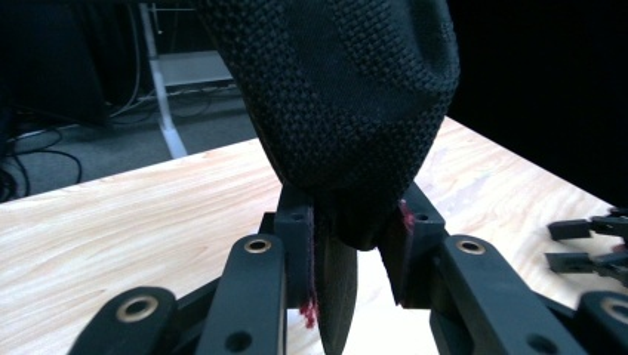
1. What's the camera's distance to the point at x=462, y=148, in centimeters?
About 56.2 cm.
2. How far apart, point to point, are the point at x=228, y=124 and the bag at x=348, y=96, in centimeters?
About 180.2 cm.
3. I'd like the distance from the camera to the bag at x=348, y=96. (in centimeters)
About 6.7 cm.
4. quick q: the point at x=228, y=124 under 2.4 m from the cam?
Yes.
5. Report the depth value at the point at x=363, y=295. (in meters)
About 0.321 m.
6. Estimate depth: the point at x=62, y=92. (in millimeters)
About 1365 mm.
